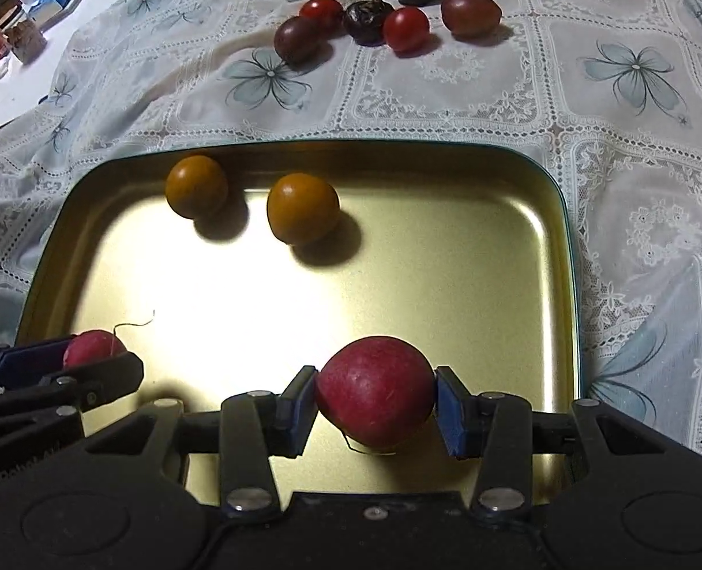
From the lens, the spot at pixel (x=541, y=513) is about 2.1 inches away.
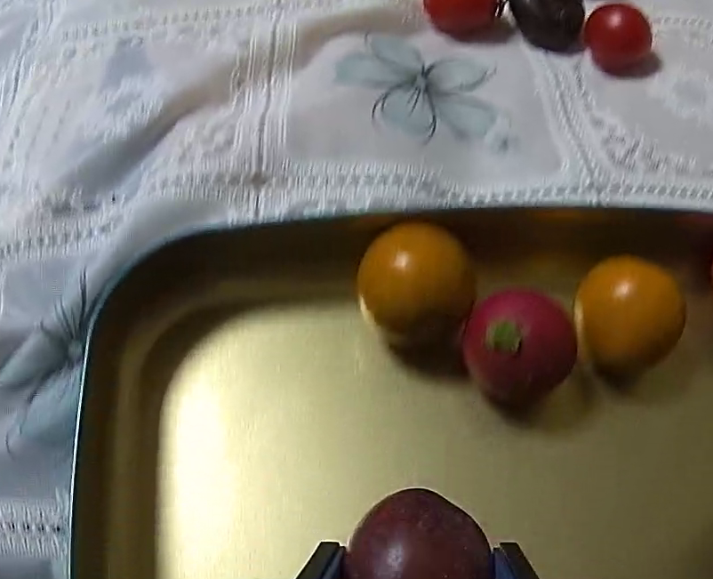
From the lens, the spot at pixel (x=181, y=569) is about 7.2 inches away.
